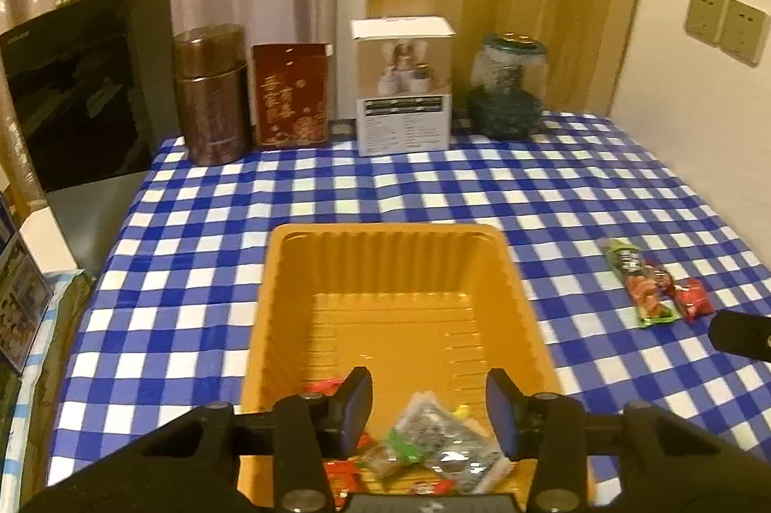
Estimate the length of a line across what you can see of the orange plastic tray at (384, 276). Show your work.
Physical size ≈ 21.1 cm
Opposite edges: (253, 331), (538, 331)
Size in the image = 538 - 253 = 285 px
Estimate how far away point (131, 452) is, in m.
0.06
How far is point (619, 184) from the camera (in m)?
0.61
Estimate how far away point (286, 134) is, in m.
0.59
